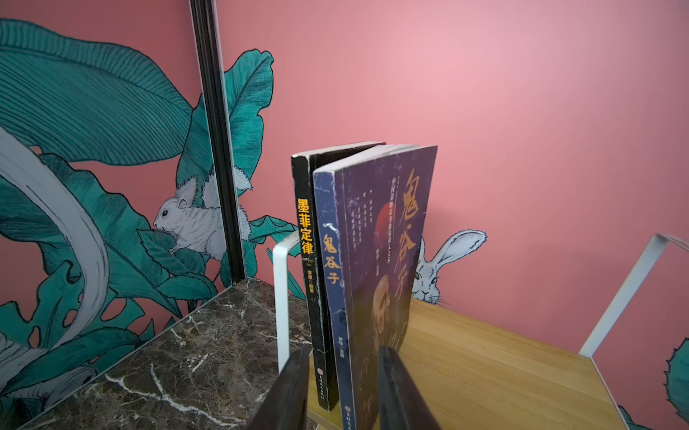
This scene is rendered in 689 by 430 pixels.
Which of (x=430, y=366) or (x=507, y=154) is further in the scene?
(x=507, y=154)

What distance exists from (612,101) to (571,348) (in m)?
0.361

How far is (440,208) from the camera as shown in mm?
442

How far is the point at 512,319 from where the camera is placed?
438 millimetres

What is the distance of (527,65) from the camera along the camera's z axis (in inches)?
13.22

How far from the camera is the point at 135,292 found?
523 millimetres

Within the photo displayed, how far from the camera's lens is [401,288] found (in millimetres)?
245

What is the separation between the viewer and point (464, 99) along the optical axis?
0.379 meters

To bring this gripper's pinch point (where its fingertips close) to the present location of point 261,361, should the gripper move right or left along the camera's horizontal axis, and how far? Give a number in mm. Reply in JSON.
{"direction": "left", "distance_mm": 160}

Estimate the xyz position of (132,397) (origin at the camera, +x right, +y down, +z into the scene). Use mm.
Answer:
(-362, 284, 418)

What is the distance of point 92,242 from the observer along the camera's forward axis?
1.448 feet

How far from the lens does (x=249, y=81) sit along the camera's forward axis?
1.796 ft

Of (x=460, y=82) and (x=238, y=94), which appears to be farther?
(x=238, y=94)

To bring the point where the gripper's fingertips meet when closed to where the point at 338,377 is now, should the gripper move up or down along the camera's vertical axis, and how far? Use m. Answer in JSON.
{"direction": "down", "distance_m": 0.053}

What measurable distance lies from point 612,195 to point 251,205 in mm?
702

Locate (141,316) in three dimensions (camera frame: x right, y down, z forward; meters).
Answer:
(-0.451, 0.199, 0.545)

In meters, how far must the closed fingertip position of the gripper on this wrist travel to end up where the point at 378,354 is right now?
0.139

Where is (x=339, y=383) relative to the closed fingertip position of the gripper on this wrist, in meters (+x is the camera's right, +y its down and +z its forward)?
(0.000, 0.058, 0.079)

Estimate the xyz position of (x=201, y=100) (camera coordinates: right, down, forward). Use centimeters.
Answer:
(-32.8, -26.9, 56.6)

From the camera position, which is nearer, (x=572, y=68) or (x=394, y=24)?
(x=572, y=68)

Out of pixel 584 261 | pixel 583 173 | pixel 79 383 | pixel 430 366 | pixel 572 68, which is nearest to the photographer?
pixel 430 366

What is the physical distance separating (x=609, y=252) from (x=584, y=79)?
0.758ft

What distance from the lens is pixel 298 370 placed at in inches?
2.96

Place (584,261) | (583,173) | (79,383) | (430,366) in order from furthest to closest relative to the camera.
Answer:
(79,383) > (584,261) > (583,173) > (430,366)

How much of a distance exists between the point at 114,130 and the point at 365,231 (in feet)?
1.766

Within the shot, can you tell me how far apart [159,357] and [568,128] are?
795 mm

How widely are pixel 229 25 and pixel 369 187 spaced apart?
600 millimetres
